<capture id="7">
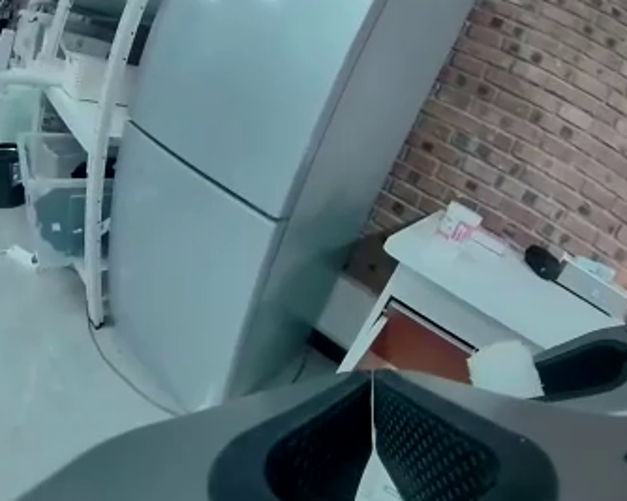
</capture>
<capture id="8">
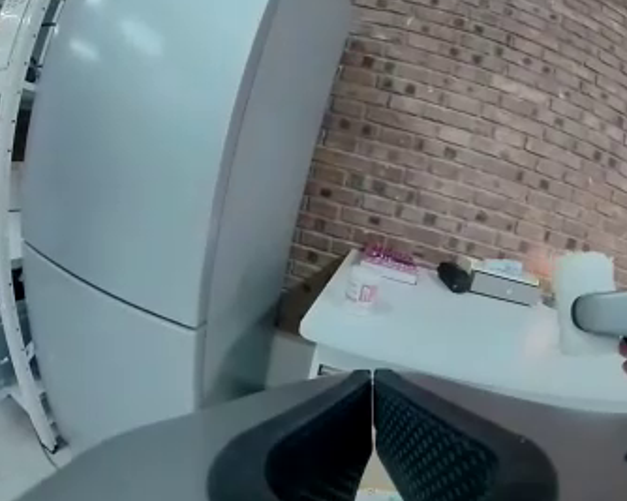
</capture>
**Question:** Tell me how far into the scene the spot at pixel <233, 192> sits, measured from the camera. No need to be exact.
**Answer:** 45 centimetres

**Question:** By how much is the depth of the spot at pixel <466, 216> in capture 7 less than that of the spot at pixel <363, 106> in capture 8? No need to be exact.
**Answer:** 50 centimetres

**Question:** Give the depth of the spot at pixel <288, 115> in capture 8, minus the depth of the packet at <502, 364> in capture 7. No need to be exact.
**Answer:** 42 centimetres

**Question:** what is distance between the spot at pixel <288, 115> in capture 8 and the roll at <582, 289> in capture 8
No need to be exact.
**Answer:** 58 centimetres

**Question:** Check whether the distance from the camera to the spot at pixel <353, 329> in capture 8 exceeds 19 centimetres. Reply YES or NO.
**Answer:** YES

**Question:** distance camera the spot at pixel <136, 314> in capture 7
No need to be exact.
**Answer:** 76 centimetres

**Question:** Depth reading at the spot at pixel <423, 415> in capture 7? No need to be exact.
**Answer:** 7 centimetres

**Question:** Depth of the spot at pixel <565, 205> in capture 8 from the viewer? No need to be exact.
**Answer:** 76 centimetres

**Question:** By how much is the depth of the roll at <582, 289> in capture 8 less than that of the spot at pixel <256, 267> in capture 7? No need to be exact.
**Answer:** 34 centimetres

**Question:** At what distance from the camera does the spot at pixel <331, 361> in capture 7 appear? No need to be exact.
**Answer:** 112 centimetres

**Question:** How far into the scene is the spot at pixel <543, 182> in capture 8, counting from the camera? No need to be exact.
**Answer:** 77 centimetres

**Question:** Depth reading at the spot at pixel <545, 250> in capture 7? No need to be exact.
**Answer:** 60 centimetres

